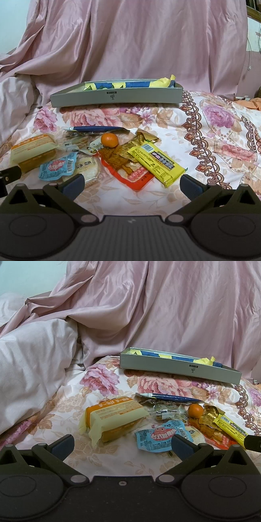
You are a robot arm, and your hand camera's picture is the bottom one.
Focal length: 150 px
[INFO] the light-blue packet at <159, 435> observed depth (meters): 0.234
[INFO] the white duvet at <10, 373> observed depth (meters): 0.180
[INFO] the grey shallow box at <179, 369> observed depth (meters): 0.351
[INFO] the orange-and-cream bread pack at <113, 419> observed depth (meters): 0.223
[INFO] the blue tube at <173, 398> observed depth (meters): 0.342
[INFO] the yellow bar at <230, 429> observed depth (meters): 0.266
